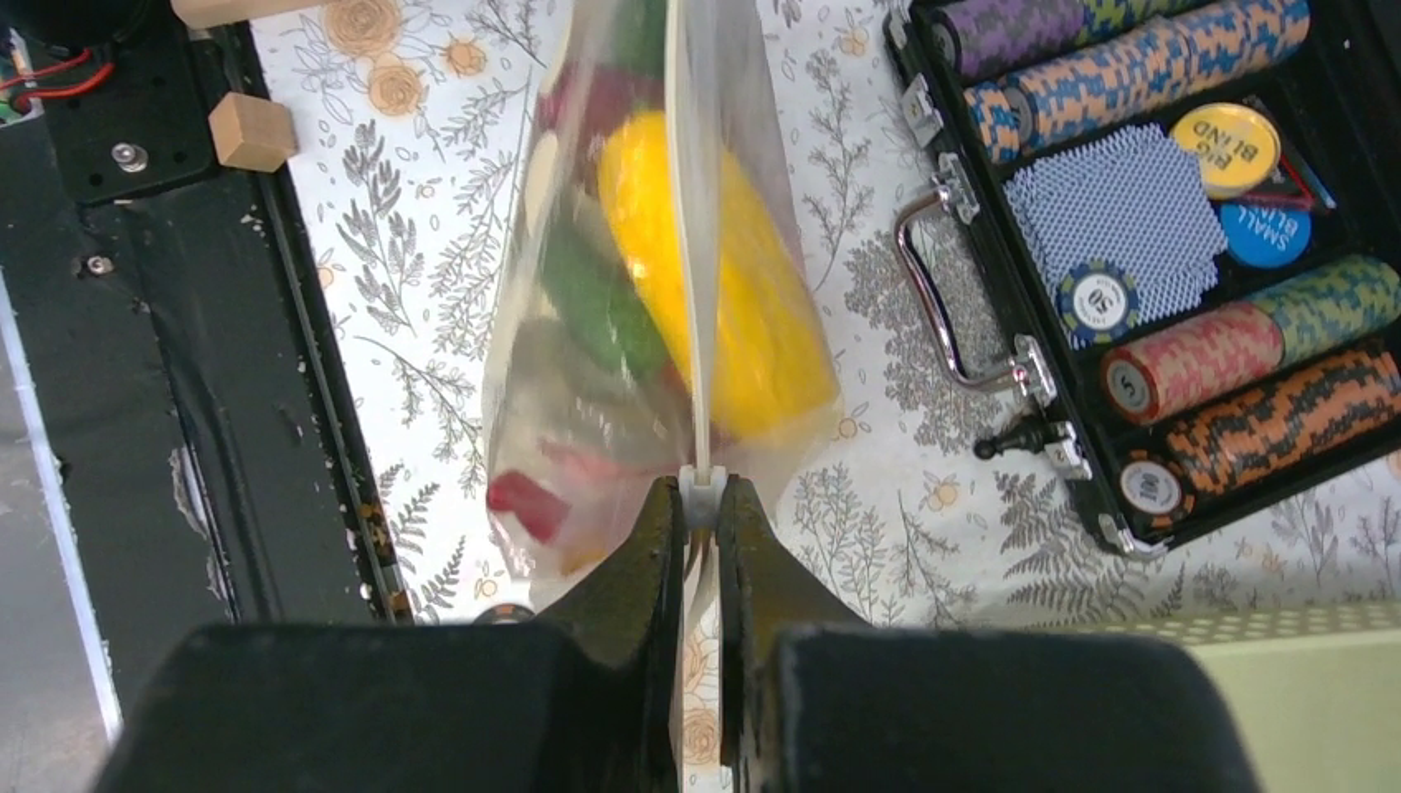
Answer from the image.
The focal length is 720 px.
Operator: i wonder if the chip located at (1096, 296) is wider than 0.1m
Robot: no
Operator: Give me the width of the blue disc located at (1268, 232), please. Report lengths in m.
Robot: around 0.044m
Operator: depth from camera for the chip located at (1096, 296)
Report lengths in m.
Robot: around 0.347m
